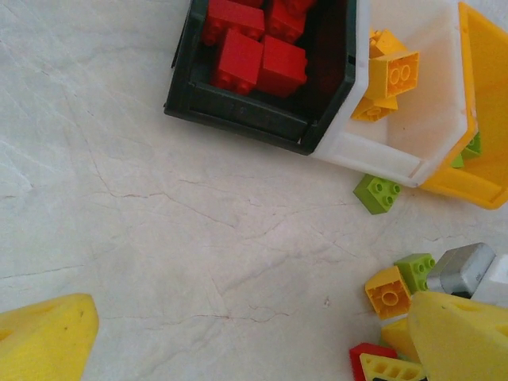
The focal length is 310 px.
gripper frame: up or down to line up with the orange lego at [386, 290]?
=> Down.
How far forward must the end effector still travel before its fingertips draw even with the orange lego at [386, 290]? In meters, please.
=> 0.138 meters.
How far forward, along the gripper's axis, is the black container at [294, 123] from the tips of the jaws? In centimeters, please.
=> 16.8 centimeters.
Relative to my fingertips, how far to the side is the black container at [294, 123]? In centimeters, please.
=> Right 3.4 centimeters.
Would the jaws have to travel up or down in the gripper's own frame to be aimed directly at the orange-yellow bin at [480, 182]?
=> Down.
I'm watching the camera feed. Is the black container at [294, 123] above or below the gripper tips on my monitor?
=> Above.
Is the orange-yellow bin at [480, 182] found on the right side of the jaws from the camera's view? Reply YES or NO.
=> YES.
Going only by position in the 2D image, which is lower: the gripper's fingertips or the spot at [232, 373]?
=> The spot at [232, 373].
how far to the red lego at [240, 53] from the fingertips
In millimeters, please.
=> 205 millimeters.
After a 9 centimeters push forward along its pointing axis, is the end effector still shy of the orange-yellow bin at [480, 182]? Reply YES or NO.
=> YES.
